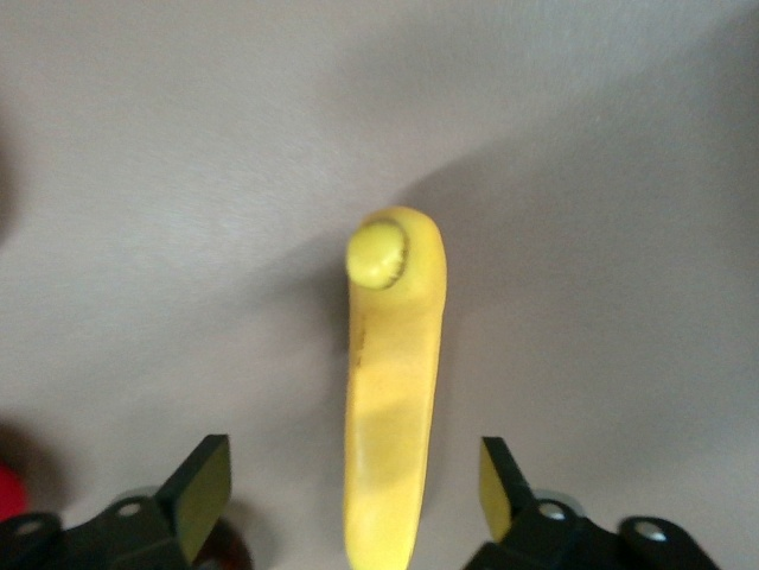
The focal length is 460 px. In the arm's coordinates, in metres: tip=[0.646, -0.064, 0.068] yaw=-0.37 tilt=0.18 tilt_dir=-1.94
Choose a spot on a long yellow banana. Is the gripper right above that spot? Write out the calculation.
Long yellow banana: at (396, 255)
Where the gripper would land: (358, 415)
Error right in the image ~ 0.016 m
Error up in the image ~ 0.081 m
Image right, in the arm's axes = (cos(yaw), sin(yaw)) = (cos(-0.37), sin(-0.37)) = (0.932, -0.362)
Image up, in the arm's axes = (-sin(yaw), cos(yaw)) = (0.362, 0.932)
Move = error right * image right + error up * image up = 0.016 * (0.932, -0.362) + 0.081 * (0.362, 0.932) = (0.044, 0.070) m
Goal = tip + move = (0.646, -0.064) + (0.044, 0.070) = (0.690, 0.006) m
Distance to move = sqrt(0.044**2 + 0.070**2) = 0.083 m
Lined up (within 0.02 m)? 0.083 >= 0.02, so no
